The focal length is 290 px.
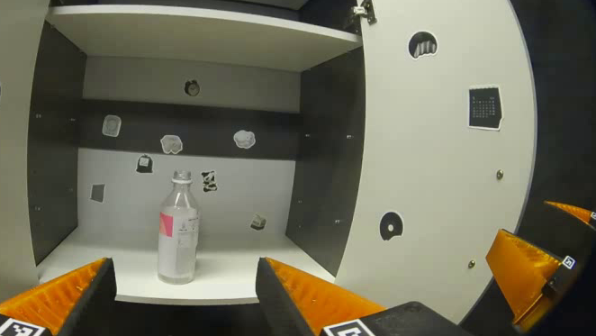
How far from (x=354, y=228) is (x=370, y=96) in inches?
8.60

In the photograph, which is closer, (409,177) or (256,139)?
(409,177)

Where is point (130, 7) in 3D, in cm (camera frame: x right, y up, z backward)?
(-21.0, 25.1, -28.5)

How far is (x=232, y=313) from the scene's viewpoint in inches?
21.94

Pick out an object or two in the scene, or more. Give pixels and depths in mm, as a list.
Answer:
- bottle (178,228): 379 mm
- higher shelf (202,33): 396 mm

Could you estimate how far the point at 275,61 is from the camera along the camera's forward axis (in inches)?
22.51

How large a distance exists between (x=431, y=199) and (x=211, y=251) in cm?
42.7

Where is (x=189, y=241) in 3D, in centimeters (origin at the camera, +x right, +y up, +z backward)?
(-15.3, -12.9, -39.5)

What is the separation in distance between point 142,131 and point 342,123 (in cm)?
40.3

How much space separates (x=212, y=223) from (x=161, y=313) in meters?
0.26

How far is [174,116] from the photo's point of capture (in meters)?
0.55

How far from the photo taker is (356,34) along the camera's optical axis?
43.4cm

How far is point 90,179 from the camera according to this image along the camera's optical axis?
1.618ft

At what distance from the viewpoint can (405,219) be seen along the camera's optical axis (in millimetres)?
334

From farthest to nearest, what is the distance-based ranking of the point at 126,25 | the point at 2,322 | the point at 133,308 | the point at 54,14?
the point at 133,308
the point at 126,25
the point at 54,14
the point at 2,322

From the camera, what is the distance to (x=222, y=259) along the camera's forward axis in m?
0.51

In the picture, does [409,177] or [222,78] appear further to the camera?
[222,78]

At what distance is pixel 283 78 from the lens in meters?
0.65
